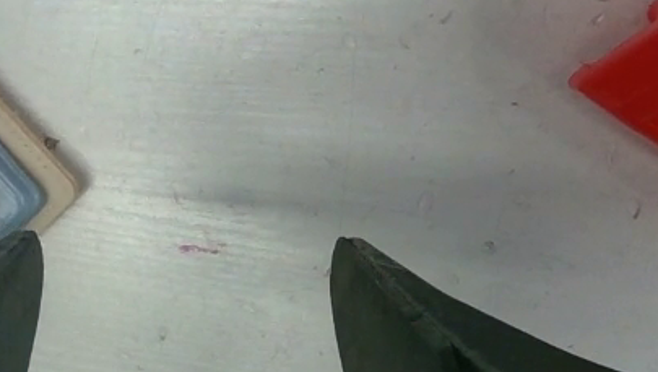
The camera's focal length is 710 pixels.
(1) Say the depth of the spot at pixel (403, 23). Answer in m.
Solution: Close to 0.194 metres.
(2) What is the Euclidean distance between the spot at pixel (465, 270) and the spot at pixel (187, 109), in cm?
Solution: Roughly 9.2 centimetres.
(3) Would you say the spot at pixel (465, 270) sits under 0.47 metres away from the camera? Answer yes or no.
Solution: Yes
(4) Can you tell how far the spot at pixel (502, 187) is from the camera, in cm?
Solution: Around 20.5 centimetres.
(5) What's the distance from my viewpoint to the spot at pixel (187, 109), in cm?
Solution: Around 20.2 centimetres.
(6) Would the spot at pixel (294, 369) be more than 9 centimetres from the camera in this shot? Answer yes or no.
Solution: Yes
